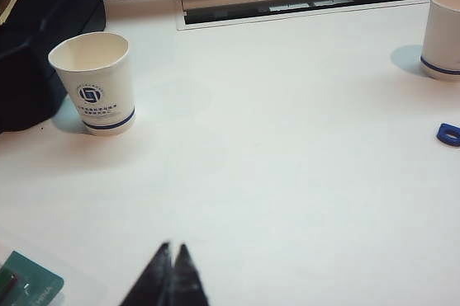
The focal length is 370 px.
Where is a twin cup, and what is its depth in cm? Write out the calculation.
Pixel: (95, 83)
Endpoints: (79, 35), (129, 125)
Apparent span = √((129 − 79)² + (125 − 35)²) = 103 px
Physical span ≈ 10.2 cm
Depth = focal length × physical span / apparent span = 370 × 10.2 / 103 = 36.6 cm
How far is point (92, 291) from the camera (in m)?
0.258
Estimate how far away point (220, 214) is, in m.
0.300
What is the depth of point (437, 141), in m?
0.348
